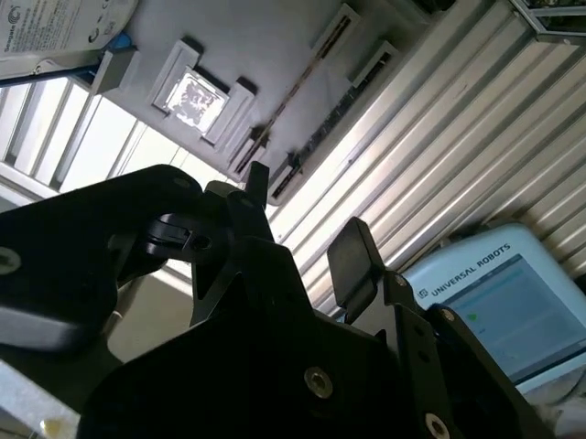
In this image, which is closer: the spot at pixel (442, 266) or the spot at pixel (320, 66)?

the spot at pixel (320, 66)

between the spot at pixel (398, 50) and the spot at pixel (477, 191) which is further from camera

the spot at pixel (477, 191)

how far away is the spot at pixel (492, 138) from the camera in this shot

30 centimetres

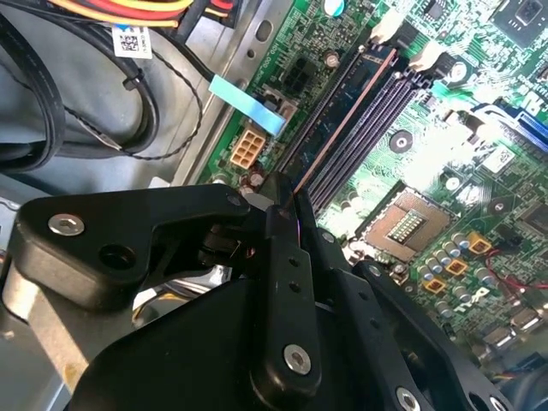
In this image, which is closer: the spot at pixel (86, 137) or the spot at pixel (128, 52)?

the spot at pixel (128, 52)

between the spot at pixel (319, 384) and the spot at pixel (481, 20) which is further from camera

the spot at pixel (481, 20)

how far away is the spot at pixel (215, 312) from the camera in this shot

7 centimetres

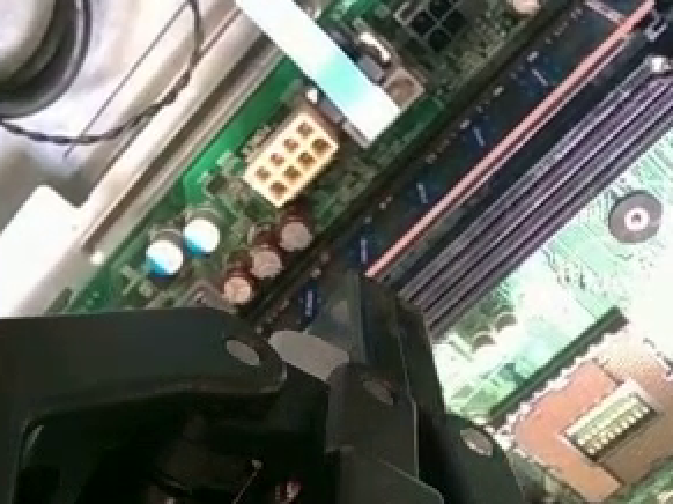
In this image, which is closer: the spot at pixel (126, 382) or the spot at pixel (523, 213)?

the spot at pixel (126, 382)

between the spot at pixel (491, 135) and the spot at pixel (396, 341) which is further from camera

the spot at pixel (491, 135)

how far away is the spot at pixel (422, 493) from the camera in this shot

10 centimetres

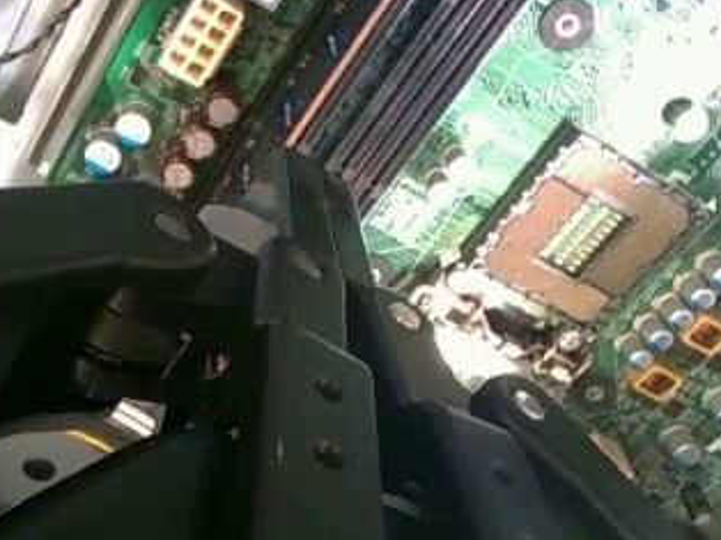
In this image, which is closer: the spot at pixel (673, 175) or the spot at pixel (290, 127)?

the spot at pixel (290, 127)

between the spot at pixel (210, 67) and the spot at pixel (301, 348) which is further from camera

the spot at pixel (210, 67)

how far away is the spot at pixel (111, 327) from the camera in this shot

10 centimetres

